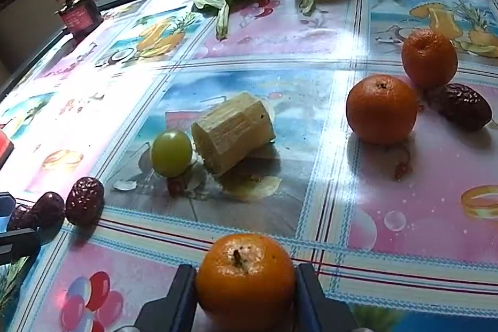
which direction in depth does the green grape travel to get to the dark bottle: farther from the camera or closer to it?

farther

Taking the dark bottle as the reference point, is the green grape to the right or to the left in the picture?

right

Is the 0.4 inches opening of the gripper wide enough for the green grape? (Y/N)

N

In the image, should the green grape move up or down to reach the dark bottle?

up

